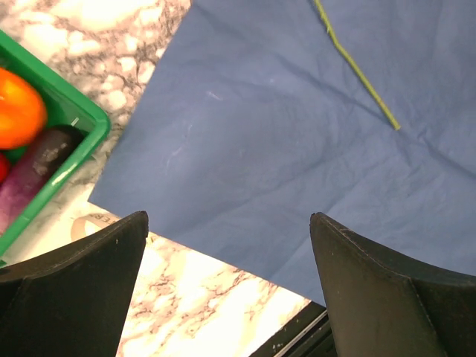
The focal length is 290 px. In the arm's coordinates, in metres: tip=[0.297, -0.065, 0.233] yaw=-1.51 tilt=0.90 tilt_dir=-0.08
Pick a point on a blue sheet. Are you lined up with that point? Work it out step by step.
Blue sheet: pixel (255, 133)
Going straight down, the gripper lands at: (204, 198)
Offset right in the image ≈ 0.064 m
Offset up in the image ≈ 0.082 m
Image right, in the arm's axes = (cos(yaw), sin(yaw)) = (cos(-1.51), sin(-1.51)) = (0.061, -0.998)
Image up, in the arm's axes = (-sin(yaw), cos(yaw)) = (0.998, 0.061)
Move = offset right × image right + offset up × image up = 0.064 × (0.061, -0.998) + 0.082 × (0.998, 0.061) = (0.086, -0.059) m
Goal = tip + move = (0.297, -0.065) + (0.086, -0.059) = (0.383, -0.124) m
Distance to move = √(0.086² + (-0.059)²) = 0.104 m
Lined up (within 0.02 m)? 0.104 ≥ 0.02, so no
